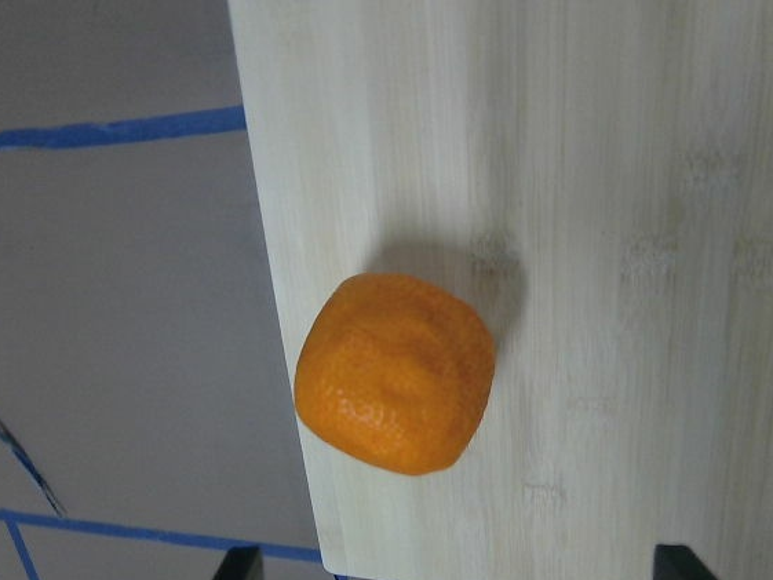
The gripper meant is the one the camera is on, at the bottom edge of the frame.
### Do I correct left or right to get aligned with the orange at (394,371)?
Left, that's it.

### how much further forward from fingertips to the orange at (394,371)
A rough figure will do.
The orange at (394,371): 0.06 m.

